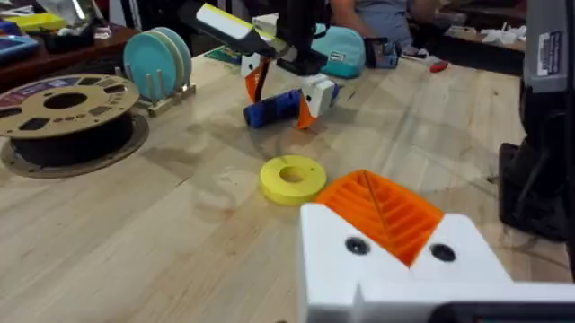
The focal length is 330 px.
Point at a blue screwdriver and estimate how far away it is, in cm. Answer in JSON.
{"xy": [274, 108], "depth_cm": 56.0}
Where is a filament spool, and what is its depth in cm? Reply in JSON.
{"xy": [63, 111], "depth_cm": 44.5}
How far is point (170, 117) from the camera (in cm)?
57.8
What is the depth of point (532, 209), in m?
0.401
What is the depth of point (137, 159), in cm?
47.6
